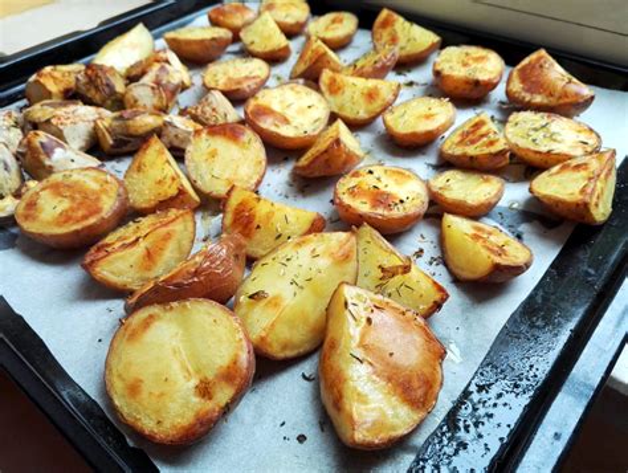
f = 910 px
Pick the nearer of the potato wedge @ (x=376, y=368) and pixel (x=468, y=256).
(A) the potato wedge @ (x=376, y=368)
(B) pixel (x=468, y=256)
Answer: A
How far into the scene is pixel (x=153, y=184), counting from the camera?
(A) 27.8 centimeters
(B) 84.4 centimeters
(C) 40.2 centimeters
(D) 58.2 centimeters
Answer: C
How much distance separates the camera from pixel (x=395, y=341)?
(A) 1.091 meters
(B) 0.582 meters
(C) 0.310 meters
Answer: C
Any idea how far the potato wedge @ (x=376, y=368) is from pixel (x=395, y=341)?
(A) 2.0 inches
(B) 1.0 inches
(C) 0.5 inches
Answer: C
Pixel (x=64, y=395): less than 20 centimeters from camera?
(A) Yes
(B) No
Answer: B
